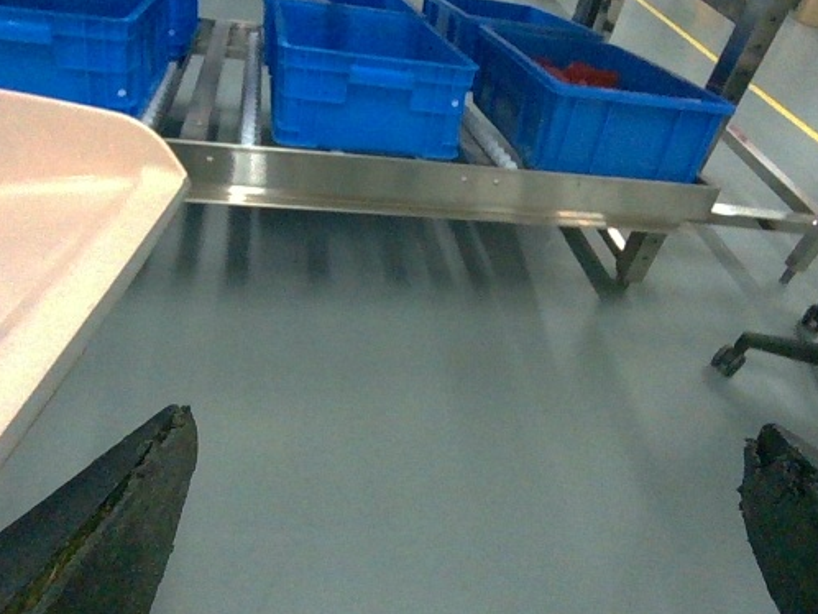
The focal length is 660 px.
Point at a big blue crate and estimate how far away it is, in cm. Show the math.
Pixel: (365, 81)
Edges: (277, 71), (467, 89)
Apparent size = √((467 − 277)² + (89 − 71)²) = 191 px
Physical size ≈ 32.7 cm
Distance = focal length × physical size / apparent size = 660 × 32.7 / 191 = 113.0 cm
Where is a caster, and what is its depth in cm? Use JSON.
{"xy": [726, 360], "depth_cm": 140.3}
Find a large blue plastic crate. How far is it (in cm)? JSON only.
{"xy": [78, 35], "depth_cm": 100.4}
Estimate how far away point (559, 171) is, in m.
1.260
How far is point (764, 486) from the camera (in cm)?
9.1
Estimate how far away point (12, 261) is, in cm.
25.4
